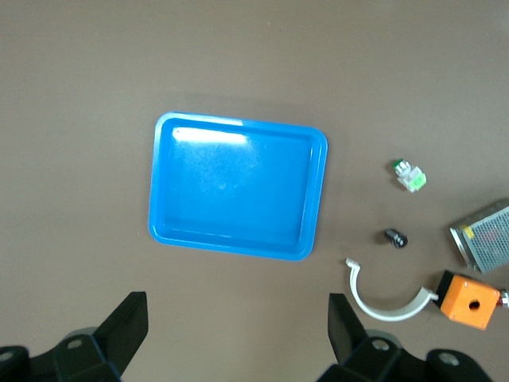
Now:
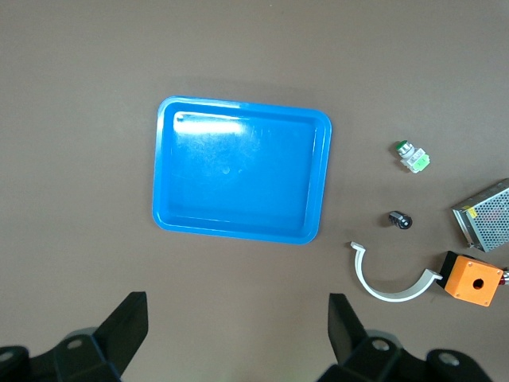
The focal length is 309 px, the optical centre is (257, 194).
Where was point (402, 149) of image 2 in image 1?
[398, 167]
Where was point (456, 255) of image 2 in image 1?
[452, 274]
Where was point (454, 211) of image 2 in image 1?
[451, 230]
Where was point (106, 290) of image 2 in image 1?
[101, 301]
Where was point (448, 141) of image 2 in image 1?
[445, 160]
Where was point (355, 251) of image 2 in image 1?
[350, 268]
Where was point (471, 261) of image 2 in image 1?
[467, 281]
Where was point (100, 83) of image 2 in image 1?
[100, 98]
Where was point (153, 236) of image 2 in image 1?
[149, 249]
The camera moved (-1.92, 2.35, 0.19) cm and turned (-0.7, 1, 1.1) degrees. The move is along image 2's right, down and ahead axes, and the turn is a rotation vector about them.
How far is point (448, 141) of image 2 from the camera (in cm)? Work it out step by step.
In image 1: (445, 160)
Lens distortion: small
Corrected for the turn = (445, 160) rotated by (0.7, -1, -1.1) degrees = (437, 153)
Parallax in y = 153 - 141 = 12 px
Pixels from centre = 153 - 194 = -41 px
Depth = (focal length × move down - pixels from centre × move ahead) / parallax = (309 × 2.35 - (-41) × 0.19) / 12 = (726.15 - (-7.79)) / 12 = 733.94 / 12 = 61.2 cm
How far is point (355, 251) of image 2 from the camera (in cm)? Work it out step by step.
In image 1: (350, 268)
Lens distortion: small
Corrected for the turn = (350, 268) rotated by (0.7, -1, -1.1) degrees = (345, 262)
Parallax in y = 262 - 251 = 11 px
Pixels from centre = 262 - 194 = 68 px
Depth = (focal length × move down - pixels from centre × move ahead) / parallax = (309 × 2.35 - 68 × 0.19) / 11 = (726.15 - 12.92) / 11 = 713.23 / 11 = 64.8 cm
